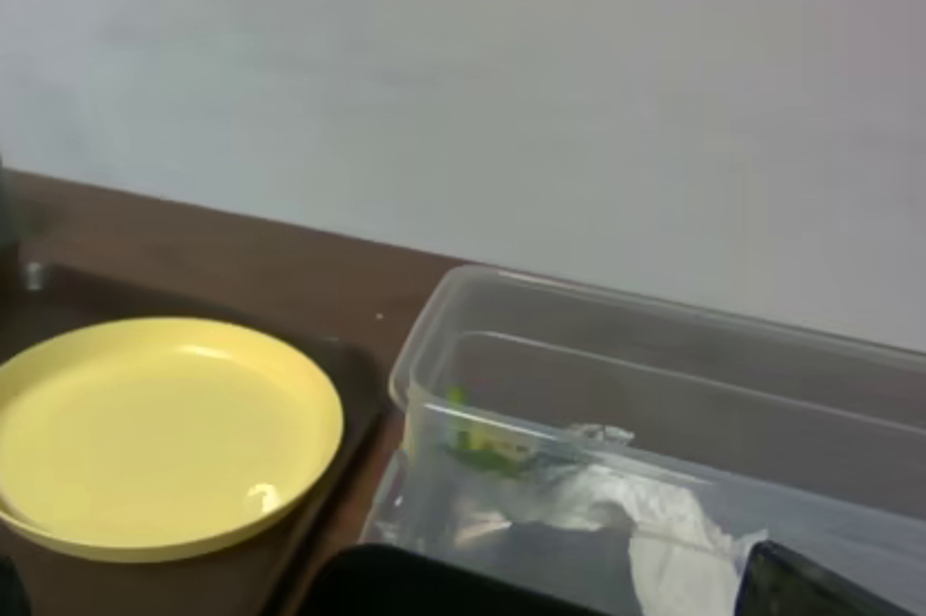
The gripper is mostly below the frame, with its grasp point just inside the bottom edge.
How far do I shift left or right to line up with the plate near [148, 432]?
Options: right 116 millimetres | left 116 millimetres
left 116 millimetres

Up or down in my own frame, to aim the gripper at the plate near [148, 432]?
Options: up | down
down

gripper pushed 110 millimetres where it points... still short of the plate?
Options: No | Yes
Yes

